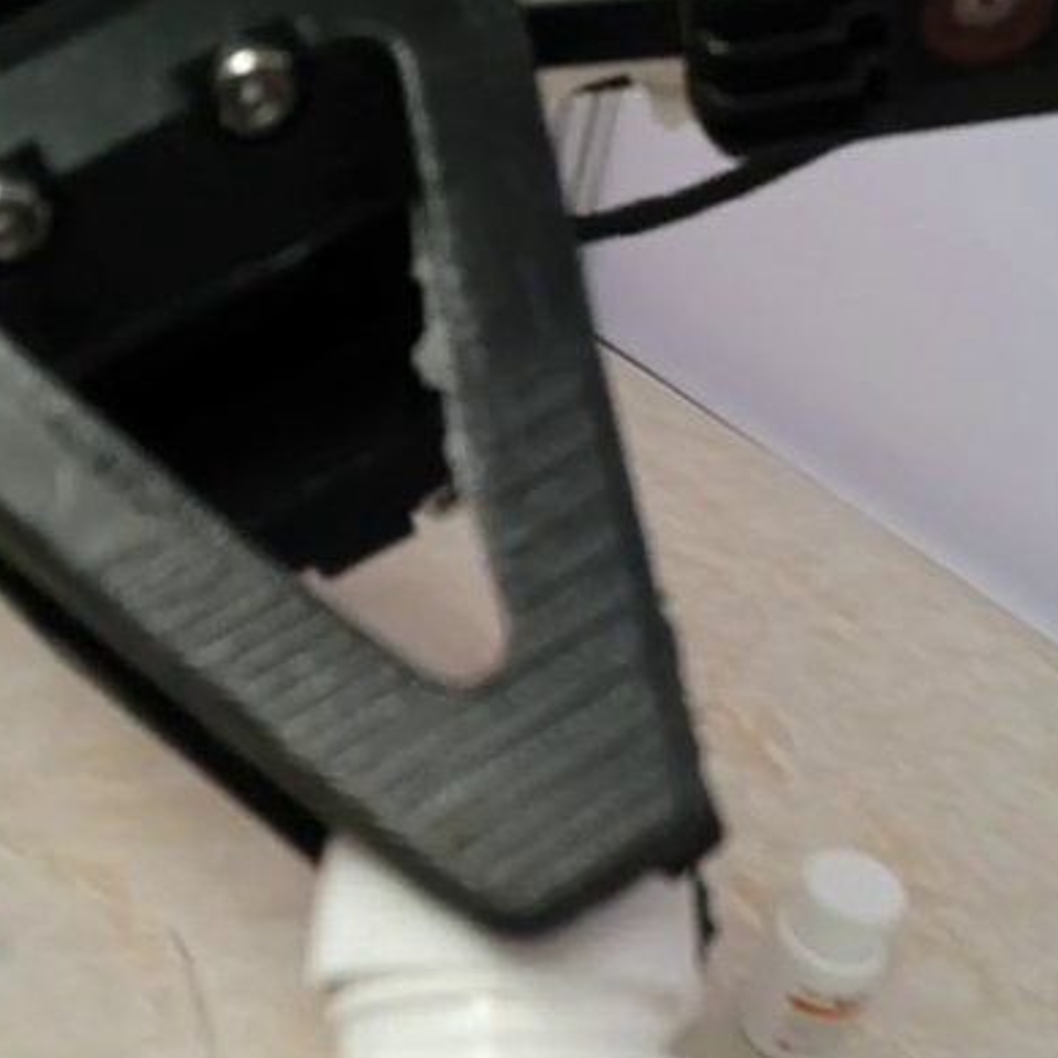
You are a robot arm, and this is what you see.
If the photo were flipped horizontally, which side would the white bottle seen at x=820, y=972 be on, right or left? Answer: left
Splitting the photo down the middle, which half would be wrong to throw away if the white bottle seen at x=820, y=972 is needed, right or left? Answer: right
